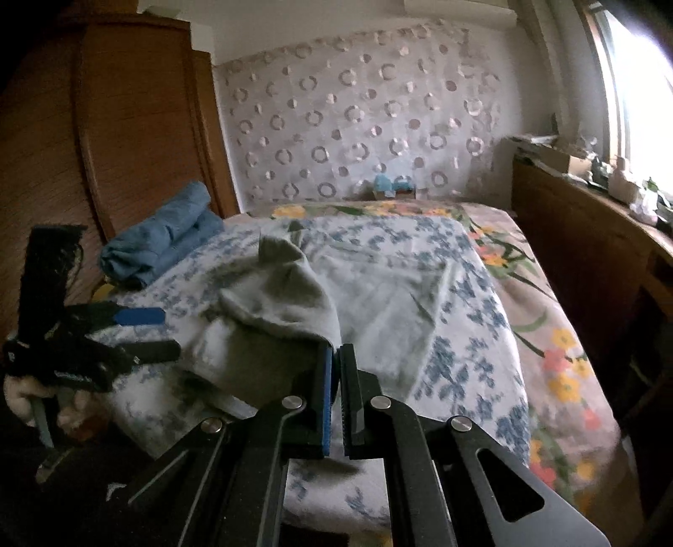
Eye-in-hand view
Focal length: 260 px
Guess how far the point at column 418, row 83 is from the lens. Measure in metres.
Around 1.442 meters.
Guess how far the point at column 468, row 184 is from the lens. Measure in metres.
Around 1.781 meters.
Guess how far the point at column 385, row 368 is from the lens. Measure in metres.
Around 0.232 meters.
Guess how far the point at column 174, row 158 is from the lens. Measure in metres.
Around 1.005 meters.
